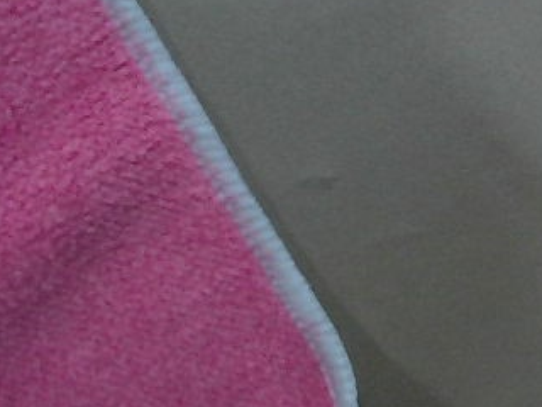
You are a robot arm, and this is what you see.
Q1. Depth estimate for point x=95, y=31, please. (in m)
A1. 0.16 m

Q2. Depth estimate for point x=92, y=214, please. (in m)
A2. 0.16 m

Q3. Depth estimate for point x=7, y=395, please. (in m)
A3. 0.17 m

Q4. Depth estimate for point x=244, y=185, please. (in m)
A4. 0.16 m

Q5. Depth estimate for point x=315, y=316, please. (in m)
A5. 0.16 m

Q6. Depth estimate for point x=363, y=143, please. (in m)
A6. 0.16 m

